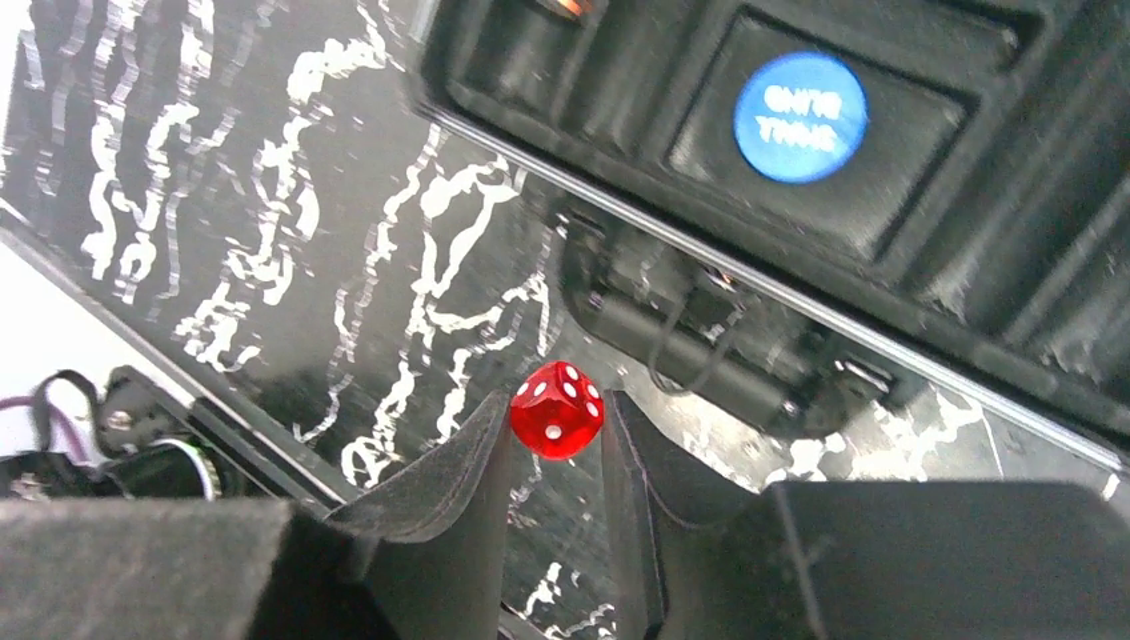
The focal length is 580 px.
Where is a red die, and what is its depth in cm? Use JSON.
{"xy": [555, 406], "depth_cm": 13.7}
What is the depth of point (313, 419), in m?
0.36
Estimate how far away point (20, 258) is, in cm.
44.3
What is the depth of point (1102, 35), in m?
0.19
